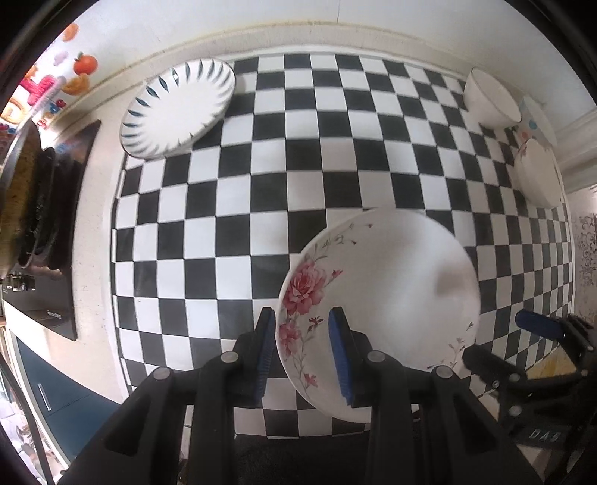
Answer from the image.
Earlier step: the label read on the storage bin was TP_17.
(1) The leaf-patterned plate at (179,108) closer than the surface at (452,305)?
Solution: no
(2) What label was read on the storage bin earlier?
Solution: TP_17
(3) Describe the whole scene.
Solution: A black gripper with blue-edged fingers is over a black and white checkered mat with dishes on it. A large white plate with pink flowers is near the gripper, a smaller plate with dark marks around its rim is at the upper left, and white cups or bowls are at the upper right. A dark stove-like surface with a pan is along the left side.
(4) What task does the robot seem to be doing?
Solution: Handling dishes on a counter
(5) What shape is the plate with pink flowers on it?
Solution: Round or oval
